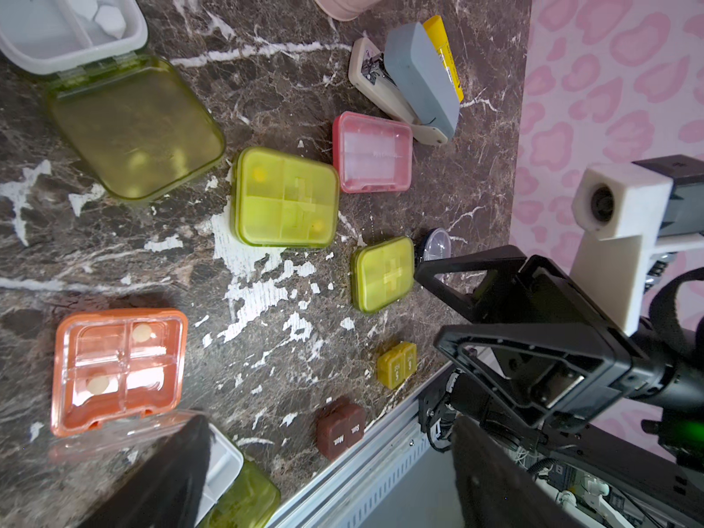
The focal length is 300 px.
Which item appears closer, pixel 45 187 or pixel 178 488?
pixel 178 488

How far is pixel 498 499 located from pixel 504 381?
0.125 metres

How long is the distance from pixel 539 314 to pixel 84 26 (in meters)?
0.309

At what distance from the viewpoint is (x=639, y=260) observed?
166 millimetres

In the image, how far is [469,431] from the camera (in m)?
0.090

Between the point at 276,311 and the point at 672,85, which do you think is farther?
the point at 672,85

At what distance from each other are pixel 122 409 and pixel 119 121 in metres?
0.166

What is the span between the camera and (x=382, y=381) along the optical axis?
0.389m

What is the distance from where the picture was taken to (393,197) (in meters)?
0.366

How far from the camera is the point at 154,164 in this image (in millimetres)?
179

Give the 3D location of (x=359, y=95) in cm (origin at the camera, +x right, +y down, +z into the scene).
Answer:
(0.6, -16.0, 30.2)

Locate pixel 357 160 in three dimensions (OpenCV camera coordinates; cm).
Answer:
(0.4, -9.2, 28.4)

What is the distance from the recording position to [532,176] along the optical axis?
0.702 metres

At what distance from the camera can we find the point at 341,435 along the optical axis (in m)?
0.325

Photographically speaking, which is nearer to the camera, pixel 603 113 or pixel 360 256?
pixel 360 256

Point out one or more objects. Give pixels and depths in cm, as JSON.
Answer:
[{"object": "open white plastic compartment tray", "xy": [31, 27], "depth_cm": 12.8}]

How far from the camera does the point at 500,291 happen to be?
240mm

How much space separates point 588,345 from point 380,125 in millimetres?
238
